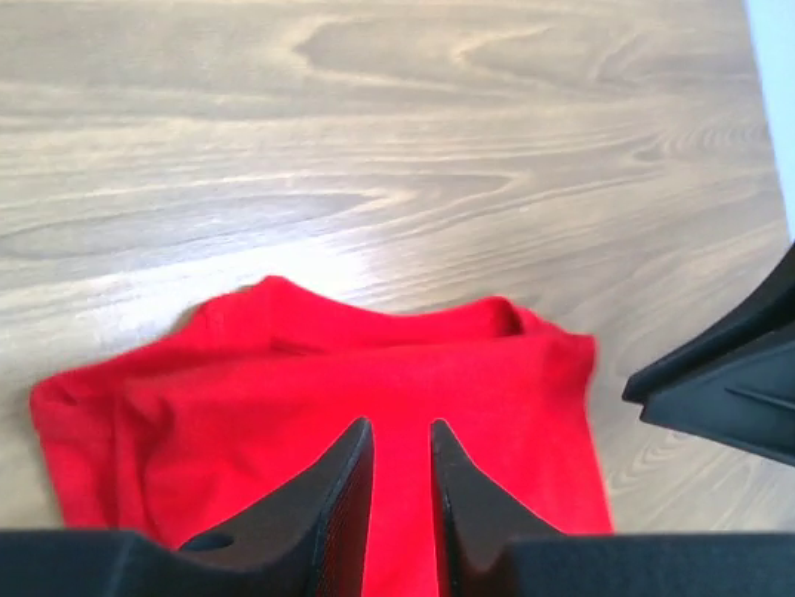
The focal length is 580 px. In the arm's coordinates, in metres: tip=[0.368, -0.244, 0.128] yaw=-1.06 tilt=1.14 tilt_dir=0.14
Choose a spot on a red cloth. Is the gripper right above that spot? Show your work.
Red cloth: at (168, 437)
Going straight down, the gripper lands at: (248, 435)
Error right in the image ≈ -0.031 m
Error up in the image ≈ -0.001 m
Image right, in the arm's axes = (cos(yaw), sin(yaw)) = (cos(-1.06), sin(-1.06)) = (0.489, -0.872)
Image up, in the arm's axes = (-sin(yaw), cos(yaw)) = (0.872, 0.489)
Move = error right × image right + error up × image up = -0.031 × (0.489, -0.872) + (-0.001) × (0.872, 0.489) = (-0.016, 0.027) m
Goal = tip + move = (0.368, -0.244) + (-0.016, 0.027) = (0.352, -0.217) m
Distance to move = √((-0.016)² + 0.027²) = 0.031 m
Lined up (within 0.02 m)? 0.031 ≥ 0.02, so no
